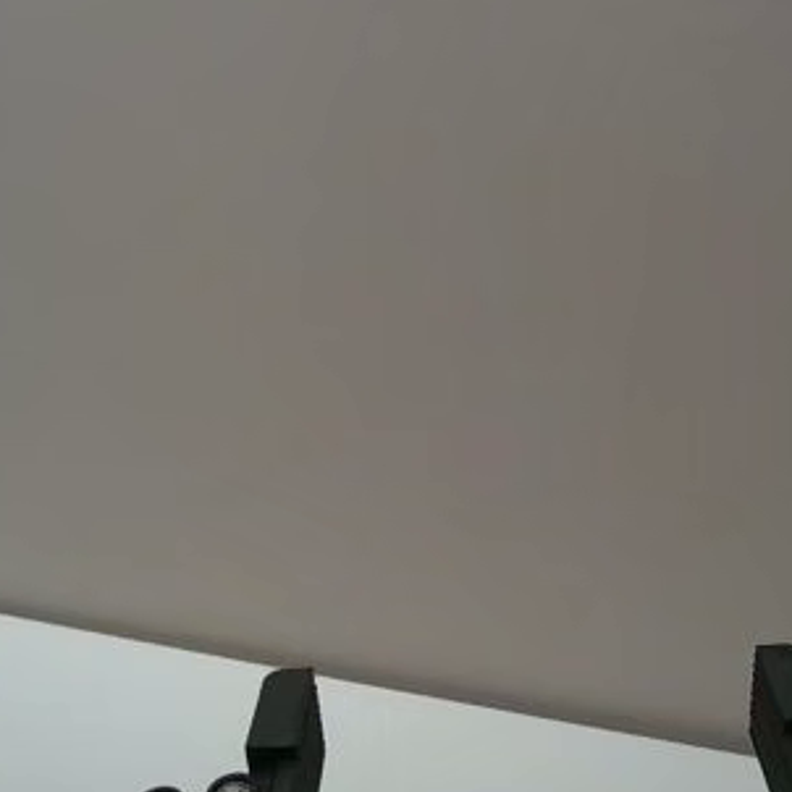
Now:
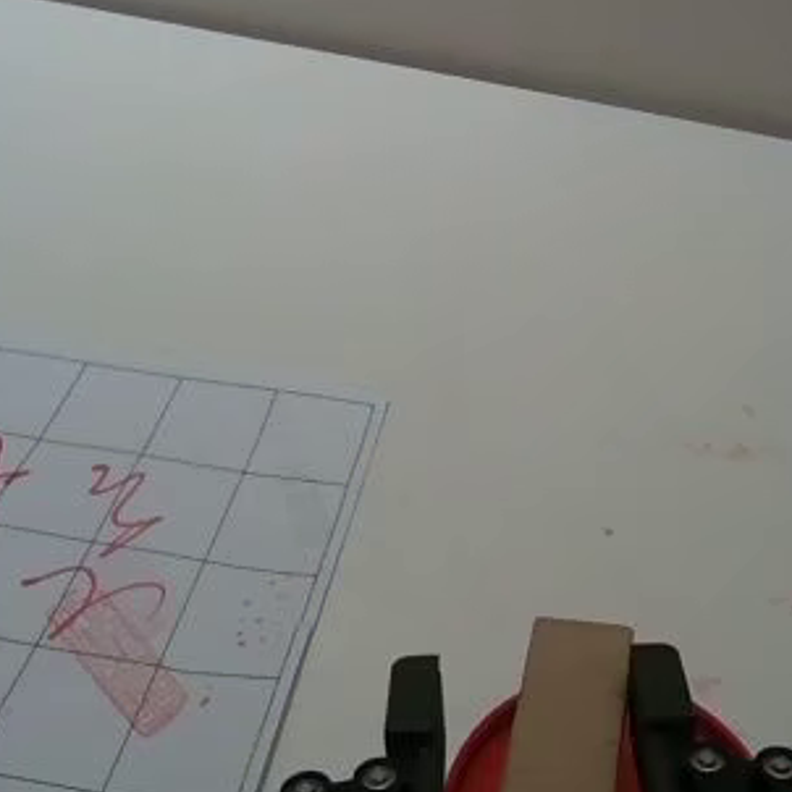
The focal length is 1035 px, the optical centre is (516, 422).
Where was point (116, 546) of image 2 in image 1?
out of view
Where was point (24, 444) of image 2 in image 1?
out of view
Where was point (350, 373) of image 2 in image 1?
out of view
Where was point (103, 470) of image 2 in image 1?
out of view
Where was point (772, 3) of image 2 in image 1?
out of view
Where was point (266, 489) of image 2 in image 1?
out of view
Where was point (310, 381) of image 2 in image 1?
out of view
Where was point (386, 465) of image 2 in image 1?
out of view
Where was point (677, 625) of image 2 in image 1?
out of view
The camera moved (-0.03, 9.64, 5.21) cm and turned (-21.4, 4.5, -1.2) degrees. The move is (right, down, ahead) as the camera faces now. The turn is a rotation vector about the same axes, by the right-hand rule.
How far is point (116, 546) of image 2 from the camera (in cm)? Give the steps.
Match in image 1: out of view, so can't triangulate
Estimated depth ≈ 25.3 cm
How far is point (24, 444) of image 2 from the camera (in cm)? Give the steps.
Match in image 1: out of view, so can't triangulate
Estimated depth ≈ 27.0 cm
